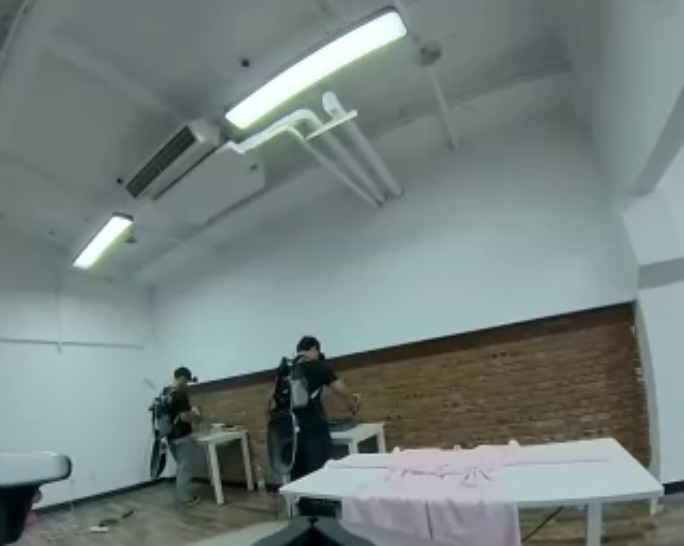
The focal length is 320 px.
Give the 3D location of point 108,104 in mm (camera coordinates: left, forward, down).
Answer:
(1736, 2178, -1420)

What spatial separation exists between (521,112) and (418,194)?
3.759ft

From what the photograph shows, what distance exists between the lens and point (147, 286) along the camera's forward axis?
15.425ft

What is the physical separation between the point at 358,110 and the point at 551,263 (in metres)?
1.91

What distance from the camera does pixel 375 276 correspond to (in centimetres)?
297.9

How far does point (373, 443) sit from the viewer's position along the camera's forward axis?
8.788 ft

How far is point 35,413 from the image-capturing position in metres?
2.63

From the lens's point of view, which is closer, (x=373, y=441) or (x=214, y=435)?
(x=373, y=441)

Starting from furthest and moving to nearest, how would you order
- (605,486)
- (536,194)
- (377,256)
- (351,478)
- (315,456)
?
(377,256)
(536,194)
(315,456)
(351,478)
(605,486)

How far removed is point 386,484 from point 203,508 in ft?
9.36

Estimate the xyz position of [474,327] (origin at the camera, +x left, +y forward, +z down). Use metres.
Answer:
(-1.046, 2.476, 0.396)

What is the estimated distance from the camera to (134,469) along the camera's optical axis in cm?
332.8

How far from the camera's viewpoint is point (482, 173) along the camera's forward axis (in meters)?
2.75

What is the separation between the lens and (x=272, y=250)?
363.5cm

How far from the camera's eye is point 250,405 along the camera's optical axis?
3.46m

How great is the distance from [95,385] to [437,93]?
484.9 centimetres

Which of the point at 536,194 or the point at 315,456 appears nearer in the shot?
the point at 315,456

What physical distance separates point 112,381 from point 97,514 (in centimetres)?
182.4

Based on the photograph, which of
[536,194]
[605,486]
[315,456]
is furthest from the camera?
[536,194]

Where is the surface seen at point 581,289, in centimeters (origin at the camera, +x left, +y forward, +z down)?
(-176.7, 217.4, 3.0)

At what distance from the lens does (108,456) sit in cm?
312.9

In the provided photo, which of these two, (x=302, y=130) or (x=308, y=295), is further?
(x=308, y=295)

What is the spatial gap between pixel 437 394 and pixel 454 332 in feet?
1.81
